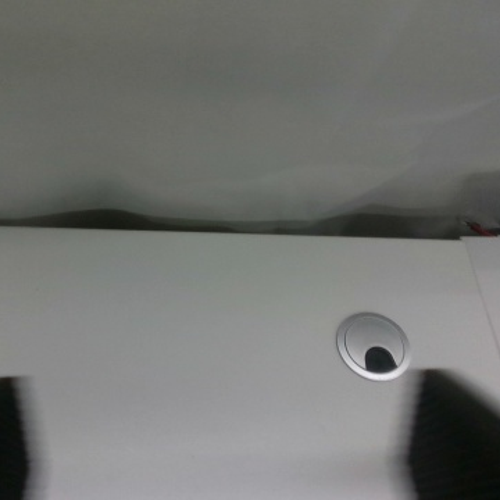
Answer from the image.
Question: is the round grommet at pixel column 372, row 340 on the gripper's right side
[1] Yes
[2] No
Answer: 1

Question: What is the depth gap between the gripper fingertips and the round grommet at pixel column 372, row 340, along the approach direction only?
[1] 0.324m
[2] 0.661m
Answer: 1

